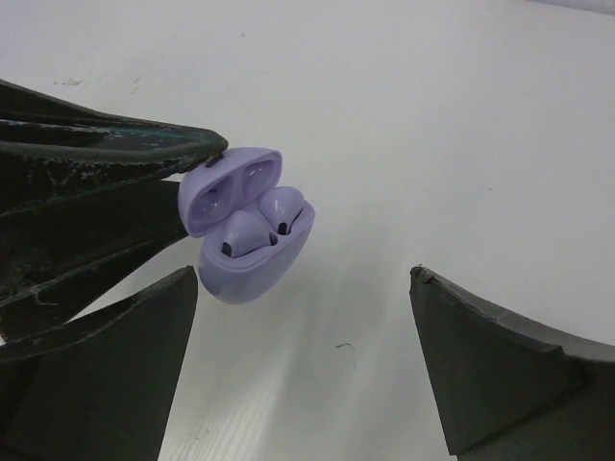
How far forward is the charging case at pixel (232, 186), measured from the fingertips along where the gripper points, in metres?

~0.008 m

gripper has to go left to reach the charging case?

Yes

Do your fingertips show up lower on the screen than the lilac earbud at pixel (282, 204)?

Yes

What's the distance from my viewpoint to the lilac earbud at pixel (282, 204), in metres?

~0.129 m

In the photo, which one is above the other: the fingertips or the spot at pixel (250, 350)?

The fingertips

